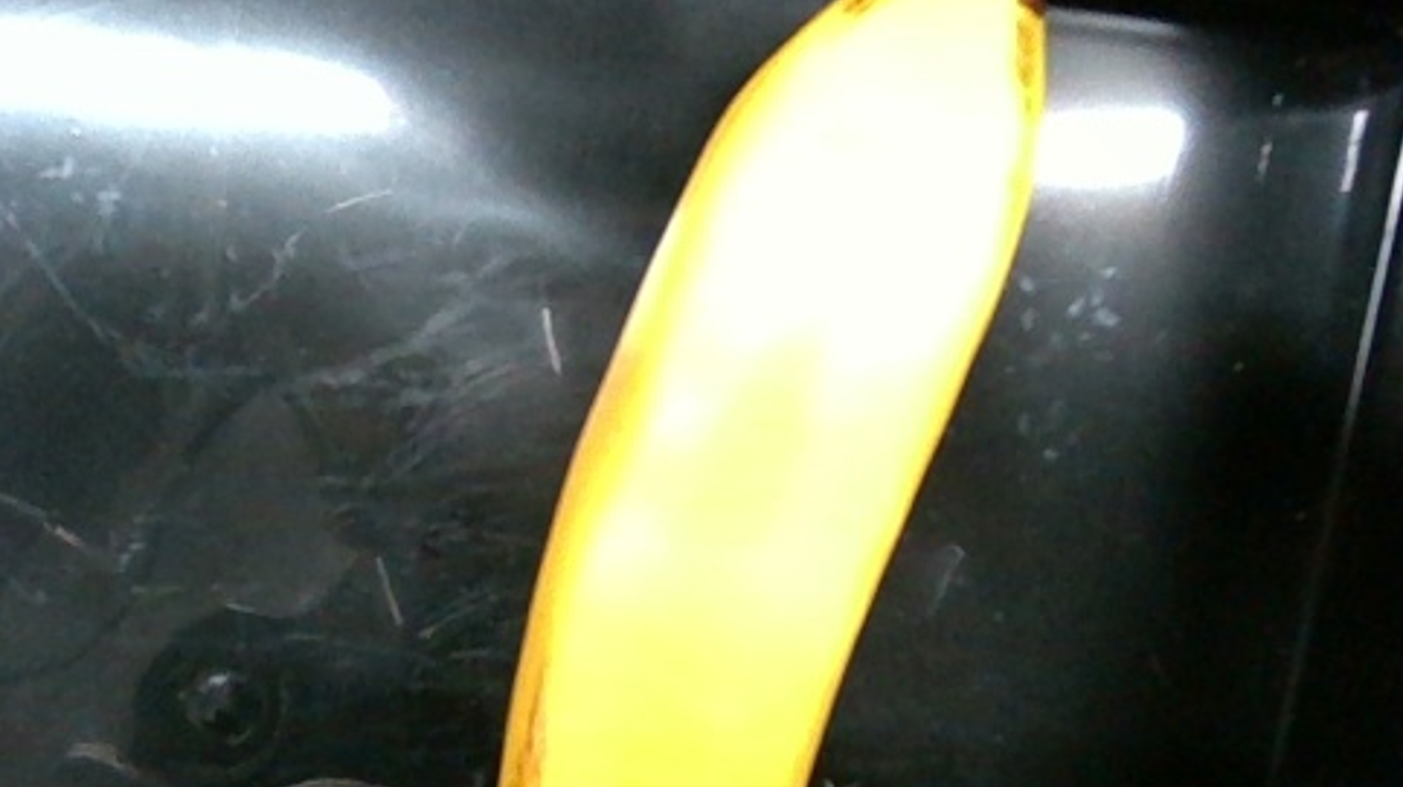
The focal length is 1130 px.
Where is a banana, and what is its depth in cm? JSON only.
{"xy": [774, 515], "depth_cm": 11.3}
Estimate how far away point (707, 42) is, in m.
0.143
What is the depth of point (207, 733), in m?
0.160
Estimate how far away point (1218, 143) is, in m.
0.144
